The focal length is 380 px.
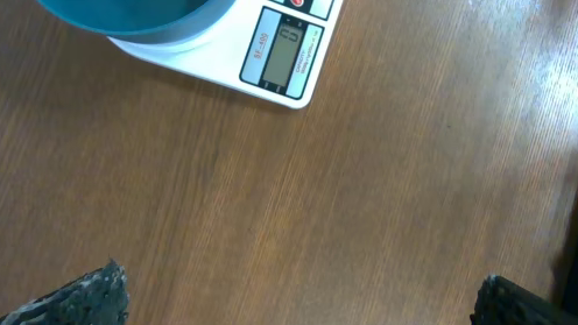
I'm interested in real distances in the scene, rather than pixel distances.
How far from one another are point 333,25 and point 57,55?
253 mm

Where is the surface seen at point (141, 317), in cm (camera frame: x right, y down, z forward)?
(-12.7, 13.4, 33.3)

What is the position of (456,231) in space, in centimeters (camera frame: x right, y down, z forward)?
(14.5, 6.0, 32.1)

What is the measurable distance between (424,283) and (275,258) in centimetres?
13.0

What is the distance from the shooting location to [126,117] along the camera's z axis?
0.346 m

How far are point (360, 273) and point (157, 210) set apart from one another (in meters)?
0.185

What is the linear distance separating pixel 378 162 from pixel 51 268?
0.301 m

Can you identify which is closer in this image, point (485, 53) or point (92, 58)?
point (485, 53)

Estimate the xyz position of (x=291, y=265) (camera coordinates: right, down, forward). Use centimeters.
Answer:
(0.3, 8.8, 32.8)

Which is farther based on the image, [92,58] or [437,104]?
[92,58]

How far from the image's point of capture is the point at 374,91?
0.333m

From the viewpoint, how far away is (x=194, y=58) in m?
0.321

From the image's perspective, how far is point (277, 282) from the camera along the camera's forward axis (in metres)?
0.327

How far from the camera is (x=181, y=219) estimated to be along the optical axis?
33.6cm

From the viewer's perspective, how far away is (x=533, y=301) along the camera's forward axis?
76 millimetres

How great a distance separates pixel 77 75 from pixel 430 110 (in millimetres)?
320

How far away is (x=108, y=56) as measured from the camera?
351 millimetres

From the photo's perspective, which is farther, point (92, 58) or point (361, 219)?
point (92, 58)

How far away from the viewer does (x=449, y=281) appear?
0.318m

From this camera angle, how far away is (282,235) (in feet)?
1.082

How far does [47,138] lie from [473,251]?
0.391m
